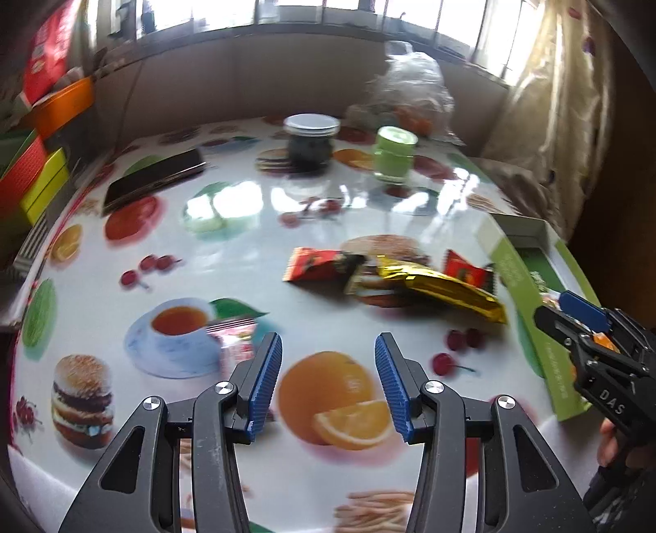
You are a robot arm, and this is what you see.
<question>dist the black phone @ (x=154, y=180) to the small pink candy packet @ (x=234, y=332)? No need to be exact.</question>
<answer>262 mm</answer>
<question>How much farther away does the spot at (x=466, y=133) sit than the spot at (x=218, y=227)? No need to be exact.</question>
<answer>334 mm</answer>
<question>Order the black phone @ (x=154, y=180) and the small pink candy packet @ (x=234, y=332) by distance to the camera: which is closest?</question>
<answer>the small pink candy packet</answer>
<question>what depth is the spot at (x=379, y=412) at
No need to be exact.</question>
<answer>147 mm</answer>
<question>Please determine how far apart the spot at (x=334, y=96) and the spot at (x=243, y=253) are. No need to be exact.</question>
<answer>459 mm</answer>
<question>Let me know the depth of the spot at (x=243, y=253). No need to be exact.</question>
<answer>215 mm</answer>
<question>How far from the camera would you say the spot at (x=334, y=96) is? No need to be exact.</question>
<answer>458 mm</answer>
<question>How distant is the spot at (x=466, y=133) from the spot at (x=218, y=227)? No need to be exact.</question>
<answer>715 mm</answer>
